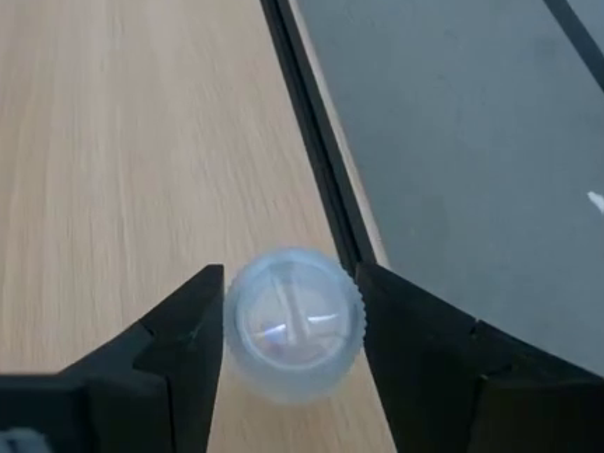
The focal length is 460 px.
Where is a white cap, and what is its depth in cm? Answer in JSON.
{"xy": [293, 305], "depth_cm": 9.4}
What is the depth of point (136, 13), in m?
0.228
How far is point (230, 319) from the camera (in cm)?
9.6
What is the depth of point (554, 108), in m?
1.067
